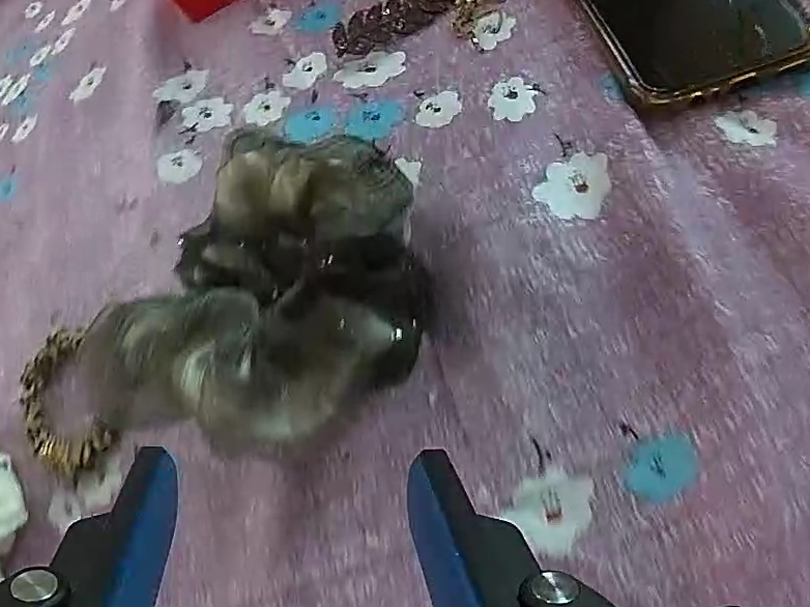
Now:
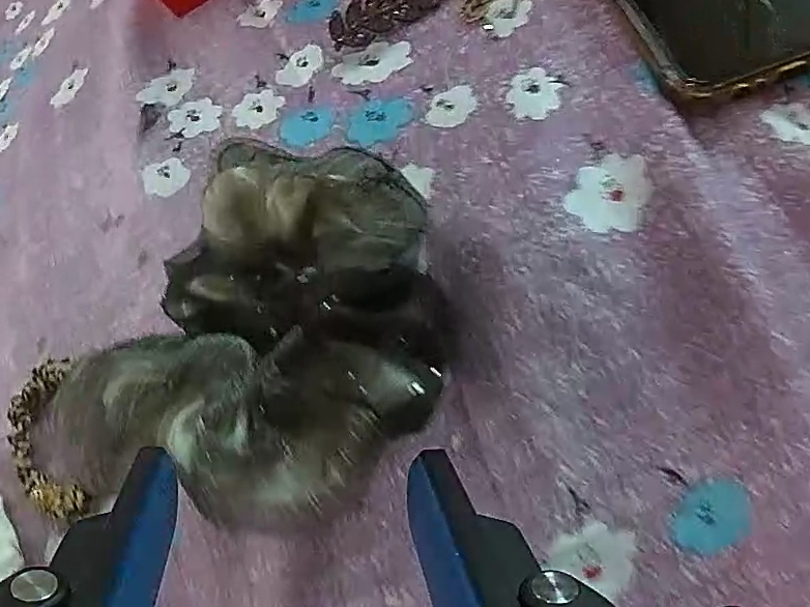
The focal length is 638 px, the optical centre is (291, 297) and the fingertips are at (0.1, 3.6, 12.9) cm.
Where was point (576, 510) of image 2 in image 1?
[538, 458]
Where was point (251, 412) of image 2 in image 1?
[254, 353]
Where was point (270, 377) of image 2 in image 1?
[272, 323]
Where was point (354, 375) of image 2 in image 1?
[345, 322]
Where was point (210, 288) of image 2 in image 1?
[221, 256]
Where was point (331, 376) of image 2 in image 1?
[325, 325]
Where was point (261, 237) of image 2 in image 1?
[267, 213]
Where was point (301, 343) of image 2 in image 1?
[300, 297]
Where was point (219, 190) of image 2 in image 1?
[231, 170]
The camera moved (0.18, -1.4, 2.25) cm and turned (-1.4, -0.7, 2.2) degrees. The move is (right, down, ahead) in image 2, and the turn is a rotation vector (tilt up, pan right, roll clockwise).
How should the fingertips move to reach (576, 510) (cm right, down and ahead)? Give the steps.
In image 1: (538, 458)
Lens distortion: too large to triangulate
Depth by eye ≈ 13.3 cm
Right of the camera ≈ 6.7 cm
Down from the camera ≈ 5.0 cm
Offset = (right, down, depth) - fingertips = (6.7, 5.0, 13.3) - (0.1, 3.6, 12.9) = (6.6, 1.4, 0.4) cm
Would the fingertips close on that exact spot? no
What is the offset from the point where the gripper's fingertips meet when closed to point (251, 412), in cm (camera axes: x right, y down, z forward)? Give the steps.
In image 1: (254, 353)
Lens distortion: small
Corrected for the turn = (254, 353) rotated by (1.4, 0.7, -2.2) degrees = (264, 339)
Shift in y = 339 - 412 = -73 px
Pixels from centre = 339 - 297 = 42 px
Depth = (focal length * move down - pixels from centre * move ahead) / shift = (638 * (-1.4) - 42 * 2.25) / (-73) = (-893.2 - 94.5) / (-73) = -987.7 / (-73) = 13.5 cm
Right of the camera = (x - centre x) * depth / focal length = (251 - 291) * 13.5 / 638 = -0.8 cm
Down from the camera = (y - centre y) * depth / focal length = (412 - 297) * 13.5 / 638 = 2.4 cm
Offset = (right, down, depth) - fingertips = (-0.8, 2.4, 13.5) - (0.1, 3.6, 12.9) = (-0.9, -1.2, 0.6) cm
Would the fingertips close on that exact spot? maybe
